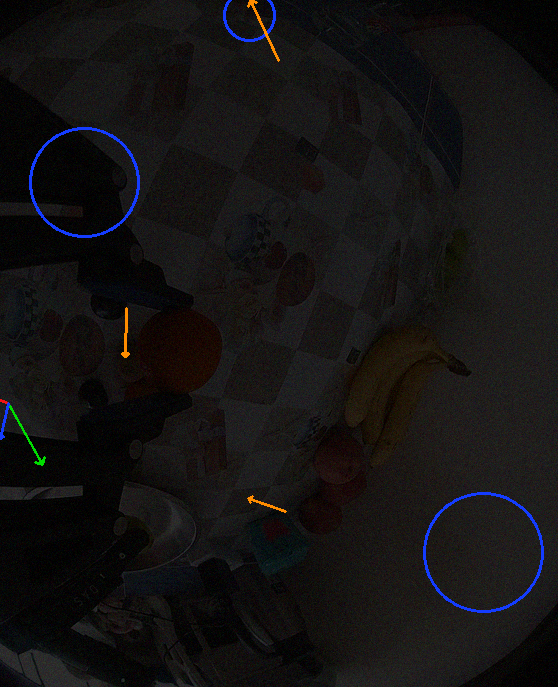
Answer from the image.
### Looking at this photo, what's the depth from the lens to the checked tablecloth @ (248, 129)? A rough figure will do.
17 centimetres

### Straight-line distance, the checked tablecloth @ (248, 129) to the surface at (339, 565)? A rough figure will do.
71 centimetres

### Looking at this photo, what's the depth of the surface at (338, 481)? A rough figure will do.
32 centimetres

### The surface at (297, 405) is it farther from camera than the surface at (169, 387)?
Yes

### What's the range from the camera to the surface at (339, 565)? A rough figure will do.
40 centimetres

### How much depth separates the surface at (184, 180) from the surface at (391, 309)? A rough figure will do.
15 centimetres

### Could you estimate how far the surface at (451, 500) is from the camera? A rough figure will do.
28 centimetres

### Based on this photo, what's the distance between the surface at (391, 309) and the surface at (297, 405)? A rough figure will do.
18 centimetres

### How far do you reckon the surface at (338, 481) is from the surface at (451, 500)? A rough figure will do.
21 centimetres

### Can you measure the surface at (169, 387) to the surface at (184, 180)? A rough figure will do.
16 centimetres

